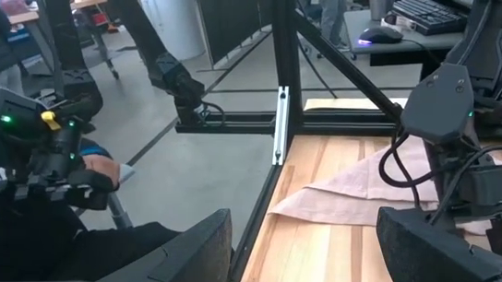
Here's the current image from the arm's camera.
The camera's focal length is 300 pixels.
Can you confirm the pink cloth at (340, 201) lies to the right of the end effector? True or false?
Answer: true
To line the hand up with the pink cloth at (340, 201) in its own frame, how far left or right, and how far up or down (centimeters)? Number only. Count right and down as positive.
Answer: (8.5, 14.9)
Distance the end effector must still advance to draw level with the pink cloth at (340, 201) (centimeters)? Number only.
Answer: 30.4
